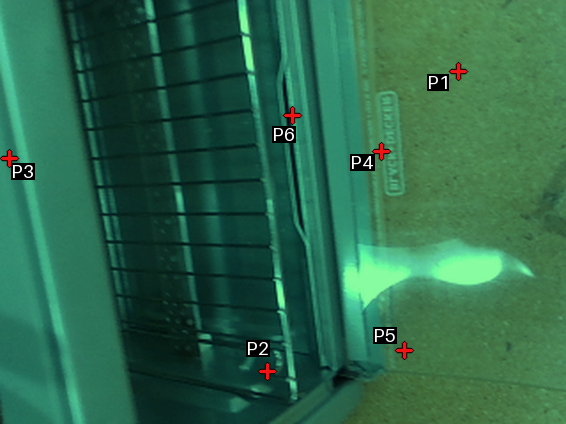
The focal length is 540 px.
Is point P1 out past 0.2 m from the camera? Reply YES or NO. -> YES
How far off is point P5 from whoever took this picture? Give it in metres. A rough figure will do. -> 0.41 m
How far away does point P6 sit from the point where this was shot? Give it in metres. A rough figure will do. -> 0.31 m
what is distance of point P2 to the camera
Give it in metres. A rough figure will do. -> 0.34 m
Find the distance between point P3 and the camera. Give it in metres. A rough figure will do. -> 0.20 m
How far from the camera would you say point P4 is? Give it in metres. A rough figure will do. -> 0.37 m
